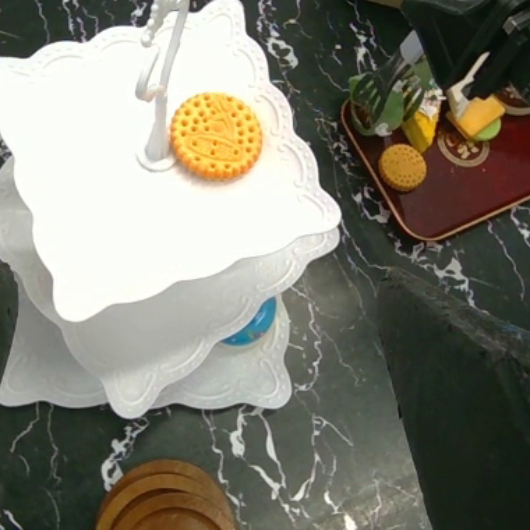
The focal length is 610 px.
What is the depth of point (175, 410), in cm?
51.1
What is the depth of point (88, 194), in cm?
29.6
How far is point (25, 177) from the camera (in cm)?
29.1
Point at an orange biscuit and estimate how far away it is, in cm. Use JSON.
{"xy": [216, 138], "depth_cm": 30.9}
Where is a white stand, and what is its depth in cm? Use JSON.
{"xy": [151, 254], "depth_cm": 28.8}
